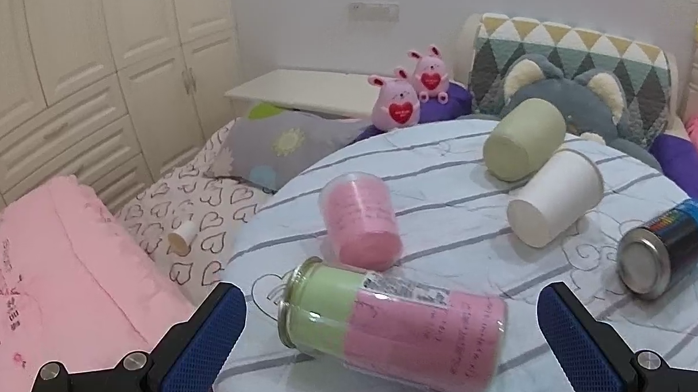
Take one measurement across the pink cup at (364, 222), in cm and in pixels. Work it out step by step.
Physical size ≈ 5.7 cm
Edges: (327, 231), (394, 215)
Apparent size = √((394 - 327)² + (231 - 215)²) = 69 px
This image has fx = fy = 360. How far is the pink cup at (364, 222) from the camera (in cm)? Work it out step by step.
Depth = focal length × physical size / apparent size = 360 × 5.7 / 69 = 29.7 cm
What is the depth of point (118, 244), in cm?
63.2
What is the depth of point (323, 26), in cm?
153.8
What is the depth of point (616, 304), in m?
0.242
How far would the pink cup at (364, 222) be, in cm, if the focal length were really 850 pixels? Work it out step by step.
Depth = focal length × physical size / apparent size = 850 × 5.7 / 69 = 70.2 cm
